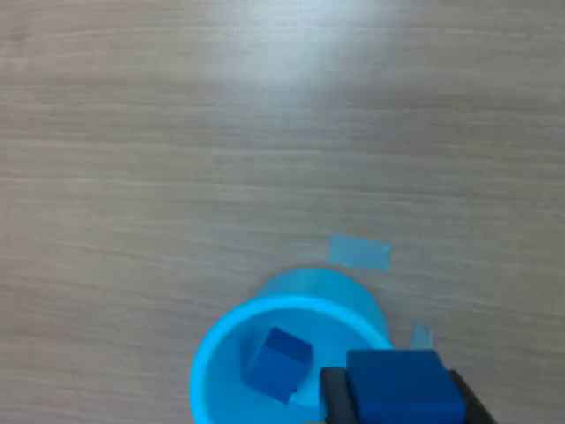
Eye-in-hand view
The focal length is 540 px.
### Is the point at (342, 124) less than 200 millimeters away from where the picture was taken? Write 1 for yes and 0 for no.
0

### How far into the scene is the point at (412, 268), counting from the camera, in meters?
0.297 meters

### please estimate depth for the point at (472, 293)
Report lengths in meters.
0.294 meters

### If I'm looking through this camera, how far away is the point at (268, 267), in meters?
0.311 meters

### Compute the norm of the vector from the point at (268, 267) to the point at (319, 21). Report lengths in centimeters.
13.6 centimeters

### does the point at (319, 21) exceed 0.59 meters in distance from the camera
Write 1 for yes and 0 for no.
0

